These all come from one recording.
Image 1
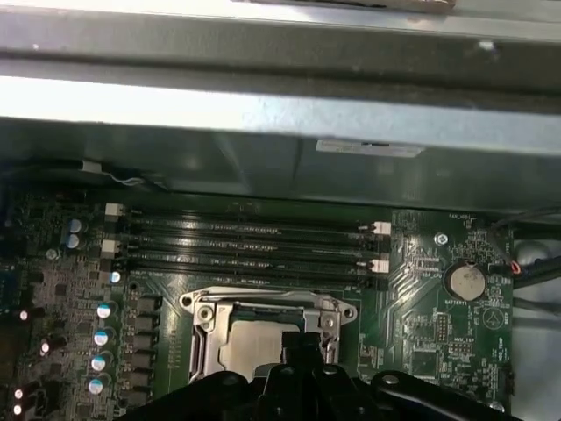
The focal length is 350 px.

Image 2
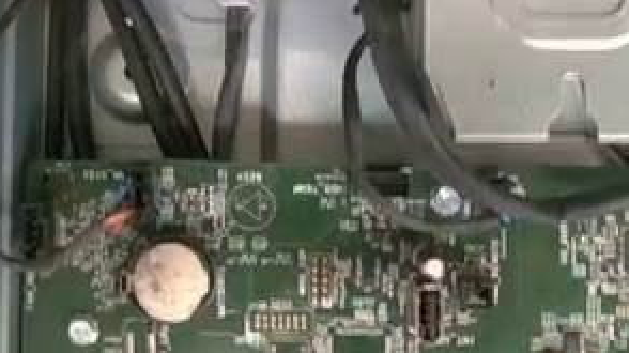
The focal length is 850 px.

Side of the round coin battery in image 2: left.
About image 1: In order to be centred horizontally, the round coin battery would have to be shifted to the left.
